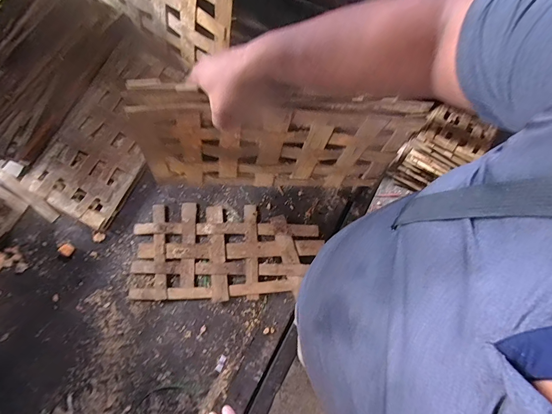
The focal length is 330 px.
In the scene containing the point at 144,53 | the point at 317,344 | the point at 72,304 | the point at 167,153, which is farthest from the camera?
the point at 144,53

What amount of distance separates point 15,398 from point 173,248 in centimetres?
46.0

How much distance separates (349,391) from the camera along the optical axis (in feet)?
1.005

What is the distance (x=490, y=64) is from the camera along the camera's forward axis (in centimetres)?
26.4

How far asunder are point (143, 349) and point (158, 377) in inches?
2.79

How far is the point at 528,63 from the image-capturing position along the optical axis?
0.233 meters

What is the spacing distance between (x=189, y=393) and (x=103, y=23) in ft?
3.089

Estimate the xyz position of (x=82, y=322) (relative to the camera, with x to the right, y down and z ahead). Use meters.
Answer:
(-0.446, 0.266, 0.755)

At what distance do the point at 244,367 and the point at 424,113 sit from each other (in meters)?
0.631

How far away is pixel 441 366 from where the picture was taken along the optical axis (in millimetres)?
217

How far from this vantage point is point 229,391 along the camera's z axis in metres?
0.724

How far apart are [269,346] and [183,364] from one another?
0.638 ft

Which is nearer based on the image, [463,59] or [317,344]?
[463,59]

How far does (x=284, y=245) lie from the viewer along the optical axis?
2.544ft

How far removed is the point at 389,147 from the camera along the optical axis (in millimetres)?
586

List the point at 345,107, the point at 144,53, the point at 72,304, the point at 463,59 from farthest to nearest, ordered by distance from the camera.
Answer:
the point at 144,53 → the point at 72,304 → the point at 345,107 → the point at 463,59

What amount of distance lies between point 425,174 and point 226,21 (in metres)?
0.977

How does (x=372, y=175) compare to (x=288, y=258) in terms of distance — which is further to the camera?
(x=288, y=258)

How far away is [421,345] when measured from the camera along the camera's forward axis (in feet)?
0.776

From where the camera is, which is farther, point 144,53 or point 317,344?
point 144,53

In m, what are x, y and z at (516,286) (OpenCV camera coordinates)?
(0.137, 0.045, 0.187)

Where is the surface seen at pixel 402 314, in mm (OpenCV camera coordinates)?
(101, 87, 263)

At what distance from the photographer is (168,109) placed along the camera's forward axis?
473mm
